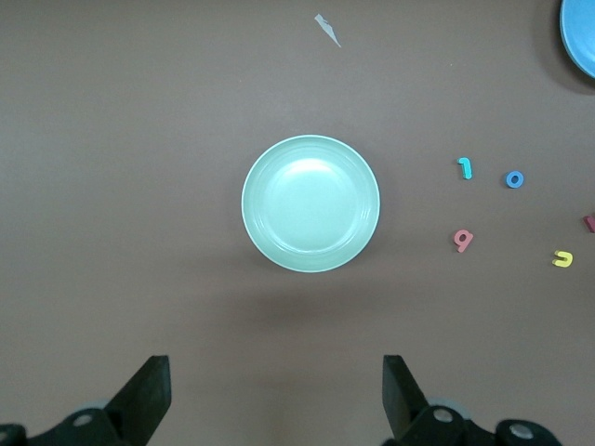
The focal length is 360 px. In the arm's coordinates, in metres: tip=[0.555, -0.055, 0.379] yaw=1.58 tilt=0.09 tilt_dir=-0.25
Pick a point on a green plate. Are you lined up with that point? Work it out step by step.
Green plate: pixel (310, 195)
Where the gripper would land: (299, 224)
Offset right in the picture ≈ 0.018 m
Offset up in the picture ≈ 0.043 m
Picture right, in the arm's axes = (cos(yaw), sin(yaw)) = (cos(1.58), sin(1.58)) = (-0.009, 1.000)
Picture up, in the arm's axes = (-sin(yaw), cos(yaw)) = (-1.000, -0.009)
Move = offset right · picture right + offset up · picture up = 0.018 · (-0.009, 1.000) + 0.043 · (-1.000, -0.009) = (-0.043, 0.018) m
New position = tip + move = (0.555, -0.055) + (-0.043, 0.018) = (0.512, -0.037) m
Distance to move = √((-0.043)² + 0.018²) = 0.047 m
Lined up (within 0.02 m)? 0.047 ≥ 0.02, so no
